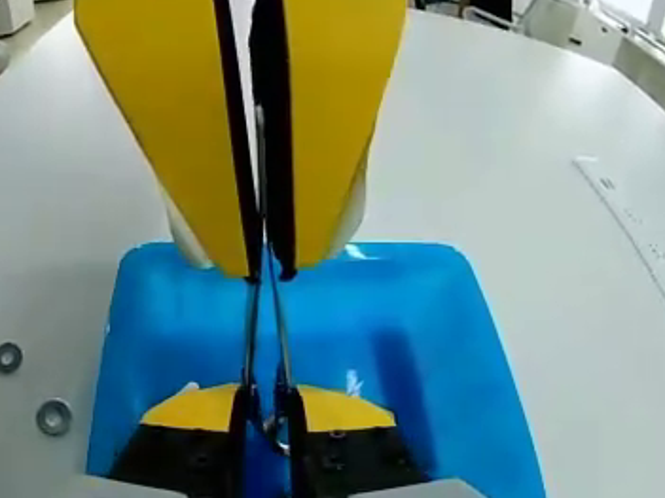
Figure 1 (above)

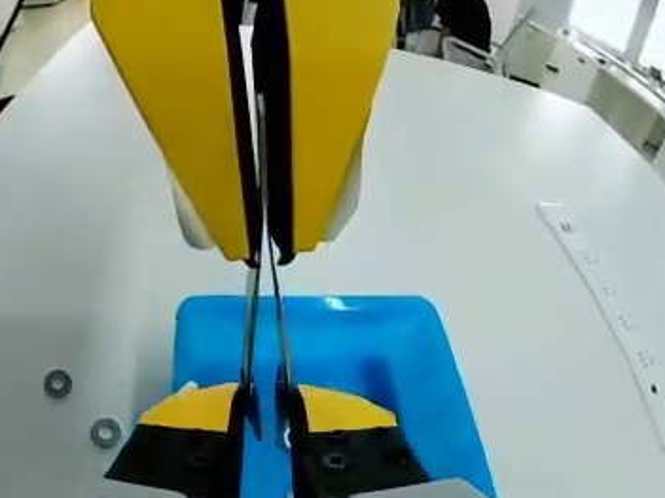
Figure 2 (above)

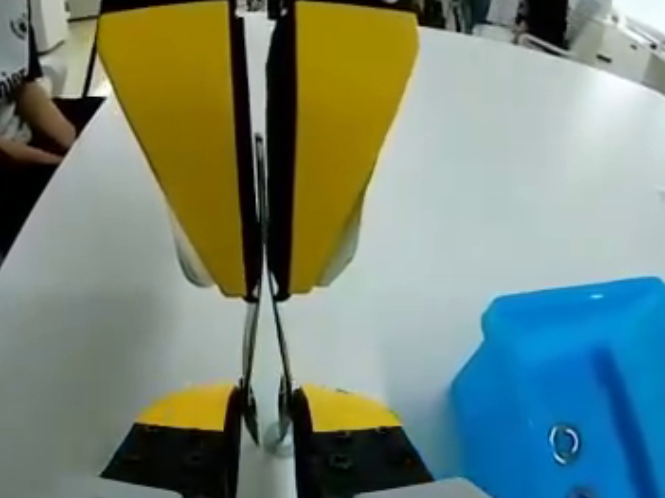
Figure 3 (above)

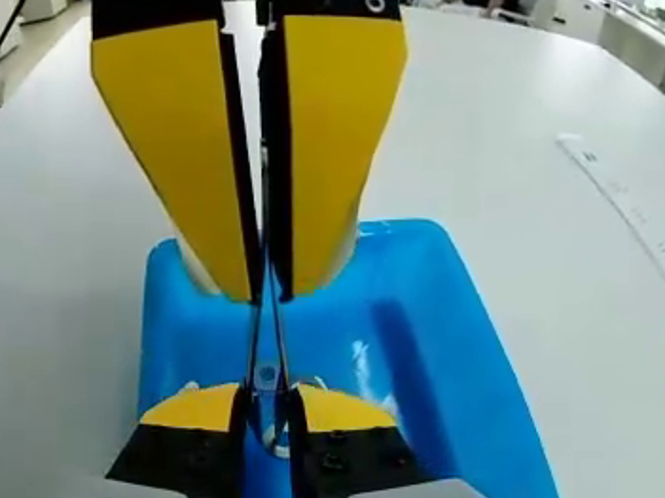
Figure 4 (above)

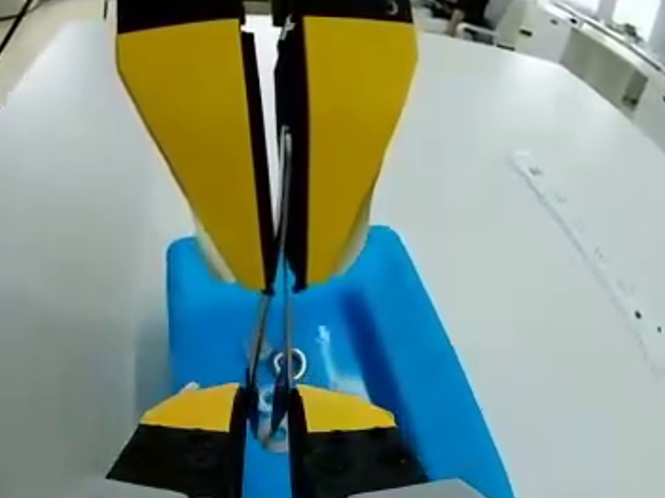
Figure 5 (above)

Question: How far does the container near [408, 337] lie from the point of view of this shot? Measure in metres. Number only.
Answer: 0.201

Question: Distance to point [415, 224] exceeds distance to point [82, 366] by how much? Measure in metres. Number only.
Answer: 0.133

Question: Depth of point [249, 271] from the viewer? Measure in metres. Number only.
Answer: 0.069

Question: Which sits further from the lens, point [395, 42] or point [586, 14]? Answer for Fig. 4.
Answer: point [586, 14]

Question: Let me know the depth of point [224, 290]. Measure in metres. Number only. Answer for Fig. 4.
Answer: 0.067

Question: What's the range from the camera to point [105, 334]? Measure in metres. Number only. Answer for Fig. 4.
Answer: 0.167

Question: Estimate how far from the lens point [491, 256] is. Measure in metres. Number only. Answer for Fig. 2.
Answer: 0.320

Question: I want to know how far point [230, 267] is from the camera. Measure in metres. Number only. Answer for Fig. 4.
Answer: 0.066

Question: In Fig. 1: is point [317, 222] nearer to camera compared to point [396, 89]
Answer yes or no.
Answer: yes

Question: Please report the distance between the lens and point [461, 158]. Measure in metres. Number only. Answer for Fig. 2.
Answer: 0.428

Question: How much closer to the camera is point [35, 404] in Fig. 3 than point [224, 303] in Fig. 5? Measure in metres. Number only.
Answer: 0.096

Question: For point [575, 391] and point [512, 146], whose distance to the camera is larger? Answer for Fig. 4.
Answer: point [512, 146]

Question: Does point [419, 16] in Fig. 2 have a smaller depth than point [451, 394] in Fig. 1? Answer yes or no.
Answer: no

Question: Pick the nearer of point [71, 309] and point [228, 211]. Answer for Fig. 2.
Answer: point [228, 211]

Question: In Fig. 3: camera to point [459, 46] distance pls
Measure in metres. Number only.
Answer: 0.548

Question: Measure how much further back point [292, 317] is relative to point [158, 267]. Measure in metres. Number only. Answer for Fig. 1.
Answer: 0.035

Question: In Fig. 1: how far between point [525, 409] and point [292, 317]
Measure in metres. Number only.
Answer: 0.119

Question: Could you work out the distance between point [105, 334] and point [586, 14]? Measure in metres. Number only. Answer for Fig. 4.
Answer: 3.350

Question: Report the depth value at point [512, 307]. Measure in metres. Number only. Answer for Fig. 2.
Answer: 0.284

